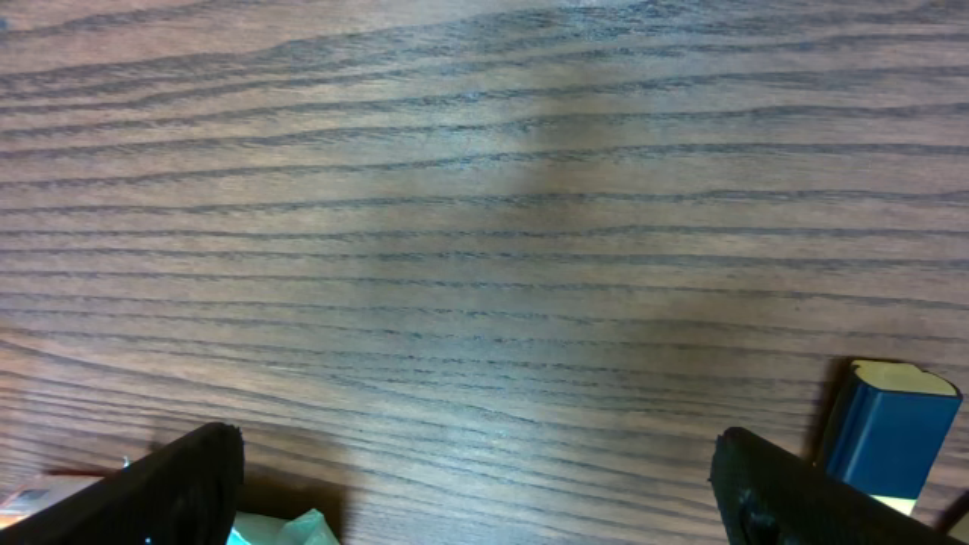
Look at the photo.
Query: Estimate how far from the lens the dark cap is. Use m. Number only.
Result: 0.126
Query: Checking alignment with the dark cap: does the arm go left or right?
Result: right
